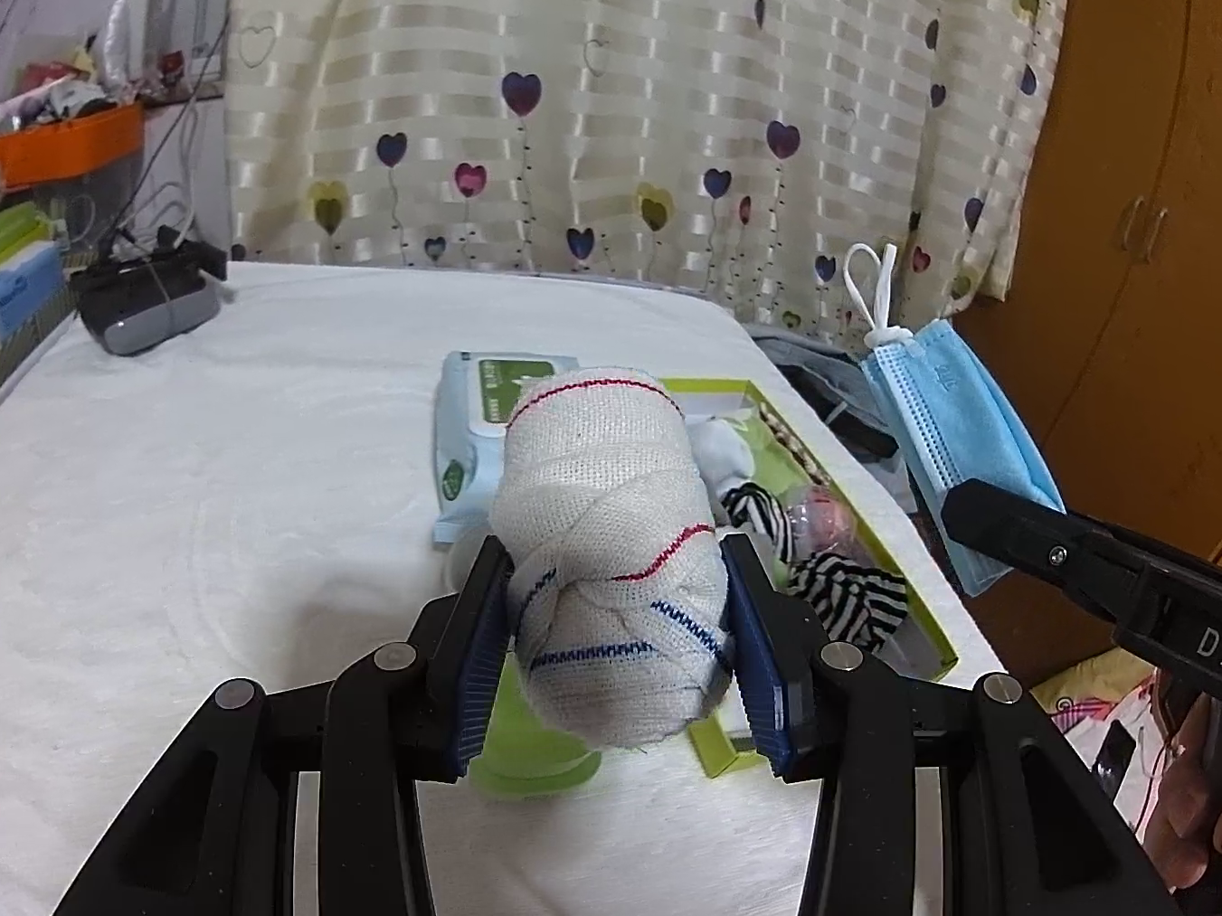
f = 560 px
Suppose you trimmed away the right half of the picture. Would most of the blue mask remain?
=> No
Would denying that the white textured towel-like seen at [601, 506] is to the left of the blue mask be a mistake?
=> Yes
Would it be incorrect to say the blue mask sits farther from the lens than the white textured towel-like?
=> No
